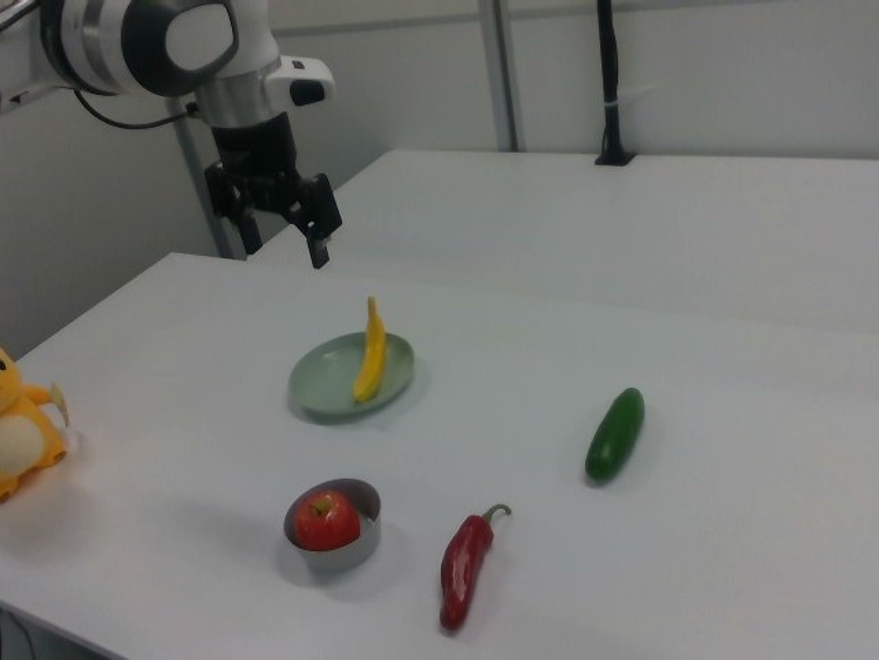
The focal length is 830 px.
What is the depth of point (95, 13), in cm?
65.7
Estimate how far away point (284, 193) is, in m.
0.841
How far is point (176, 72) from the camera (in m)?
0.670
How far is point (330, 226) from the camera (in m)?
0.850
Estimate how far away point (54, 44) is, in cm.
68.6
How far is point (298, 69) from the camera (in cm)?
79.0
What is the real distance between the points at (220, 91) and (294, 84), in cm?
6.9
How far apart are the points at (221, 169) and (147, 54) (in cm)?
23.0
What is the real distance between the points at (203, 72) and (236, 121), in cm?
8.8
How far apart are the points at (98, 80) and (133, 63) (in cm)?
5.6
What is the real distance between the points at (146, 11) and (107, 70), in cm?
6.2
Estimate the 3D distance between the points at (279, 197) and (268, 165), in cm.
4.2
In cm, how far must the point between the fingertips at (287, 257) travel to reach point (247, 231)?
5.2
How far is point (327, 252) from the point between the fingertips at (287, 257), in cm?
5.7
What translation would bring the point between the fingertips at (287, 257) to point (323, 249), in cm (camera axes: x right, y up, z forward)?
4.5, 0.5, -4.0
